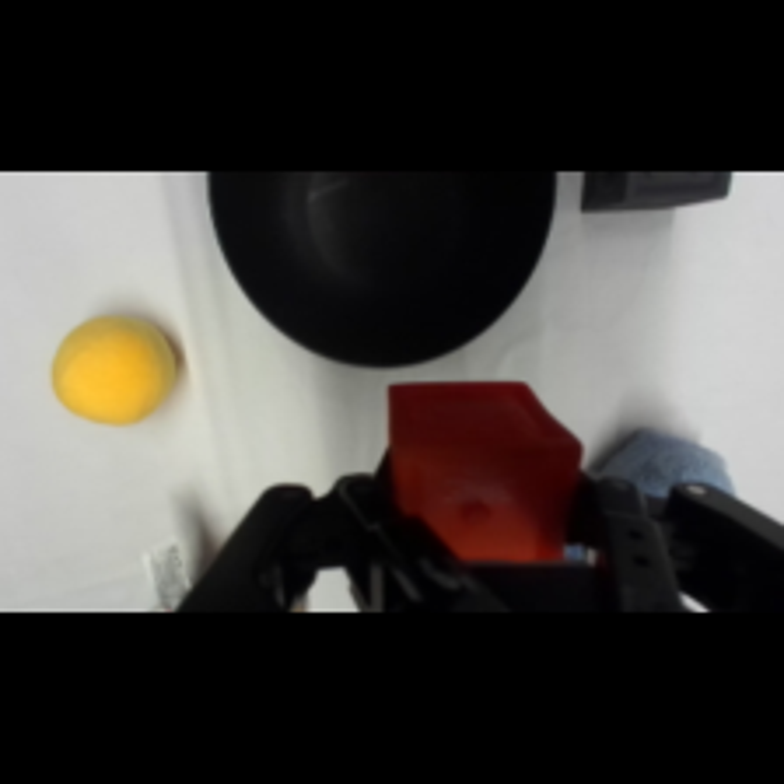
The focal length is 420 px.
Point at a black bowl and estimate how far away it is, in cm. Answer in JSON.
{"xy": [358, 267], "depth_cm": 28.5}
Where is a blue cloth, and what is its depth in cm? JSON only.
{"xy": [652, 460], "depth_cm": 28.2}
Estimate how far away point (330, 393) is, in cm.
31.2
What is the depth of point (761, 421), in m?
0.323
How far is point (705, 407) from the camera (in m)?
0.319
